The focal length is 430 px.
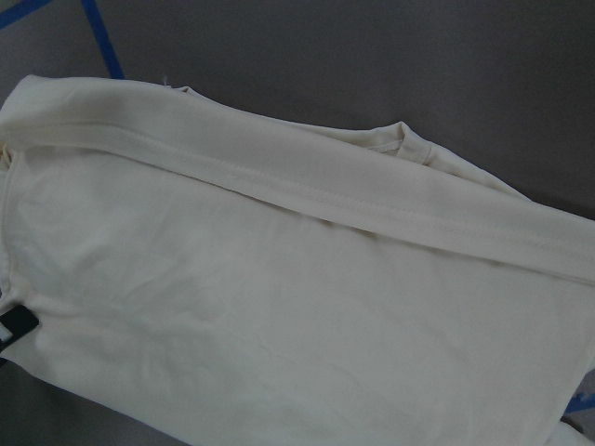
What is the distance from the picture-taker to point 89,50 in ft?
1.009

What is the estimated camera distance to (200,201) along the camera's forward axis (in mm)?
305

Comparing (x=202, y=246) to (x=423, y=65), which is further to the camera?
(x=202, y=246)

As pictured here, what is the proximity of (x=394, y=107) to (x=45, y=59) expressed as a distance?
0.255 m

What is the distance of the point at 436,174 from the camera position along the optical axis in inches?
10.87

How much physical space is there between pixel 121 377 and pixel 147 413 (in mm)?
34

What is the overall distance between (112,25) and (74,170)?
107 mm

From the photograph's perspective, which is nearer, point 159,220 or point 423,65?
point 423,65

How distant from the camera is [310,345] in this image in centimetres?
30.0

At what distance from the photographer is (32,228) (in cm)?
31.9

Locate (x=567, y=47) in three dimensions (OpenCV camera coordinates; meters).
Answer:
(0.162, -0.105, 0.257)

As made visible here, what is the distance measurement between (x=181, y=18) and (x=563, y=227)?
0.936 feet

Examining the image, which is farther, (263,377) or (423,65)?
(263,377)

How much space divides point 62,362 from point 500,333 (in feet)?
1.065

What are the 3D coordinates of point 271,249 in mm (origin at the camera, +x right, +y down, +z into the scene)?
(-19, 20, 301)

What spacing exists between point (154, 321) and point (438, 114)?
0.807ft

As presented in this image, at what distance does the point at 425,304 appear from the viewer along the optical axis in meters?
0.292

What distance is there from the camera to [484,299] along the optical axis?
0.939 ft

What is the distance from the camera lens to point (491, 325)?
0.941 ft

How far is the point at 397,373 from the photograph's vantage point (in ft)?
0.961

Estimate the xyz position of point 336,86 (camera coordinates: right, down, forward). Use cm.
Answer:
(2.5, -8.9, 28.3)
